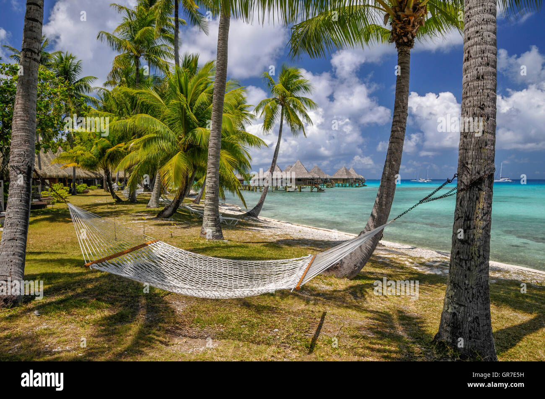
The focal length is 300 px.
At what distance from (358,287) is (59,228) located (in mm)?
6703

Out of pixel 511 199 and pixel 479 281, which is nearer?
pixel 479 281

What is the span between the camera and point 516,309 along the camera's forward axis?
3725 mm

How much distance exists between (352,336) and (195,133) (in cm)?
677

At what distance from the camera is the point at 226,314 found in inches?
122

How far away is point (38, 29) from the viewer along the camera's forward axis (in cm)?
293

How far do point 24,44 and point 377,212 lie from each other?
4388mm

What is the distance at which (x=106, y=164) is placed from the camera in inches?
508

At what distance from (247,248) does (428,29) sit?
5667 millimetres

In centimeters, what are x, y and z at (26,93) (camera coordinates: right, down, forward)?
(-239, -103, 288)

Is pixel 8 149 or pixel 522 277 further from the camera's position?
pixel 8 149

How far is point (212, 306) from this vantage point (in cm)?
327

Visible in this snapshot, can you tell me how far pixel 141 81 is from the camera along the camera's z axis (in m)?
14.3

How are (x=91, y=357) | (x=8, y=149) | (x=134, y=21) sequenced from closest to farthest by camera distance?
(x=91, y=357)
(x=8, y=149)
(x=134, y=21)

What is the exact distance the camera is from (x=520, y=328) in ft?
10.3

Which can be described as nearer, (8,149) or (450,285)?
(450,285)

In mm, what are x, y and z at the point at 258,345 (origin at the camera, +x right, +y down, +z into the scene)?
(-121, 1223, 2490)

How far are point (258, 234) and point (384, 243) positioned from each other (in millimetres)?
3799

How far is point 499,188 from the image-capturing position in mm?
75312

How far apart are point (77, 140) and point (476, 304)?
677 inches

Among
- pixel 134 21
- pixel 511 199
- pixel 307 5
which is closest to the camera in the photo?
pixel 307 5

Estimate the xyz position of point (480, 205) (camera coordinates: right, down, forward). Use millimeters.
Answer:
(1540, 44, 2201)

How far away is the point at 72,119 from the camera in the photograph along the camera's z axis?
11.1m
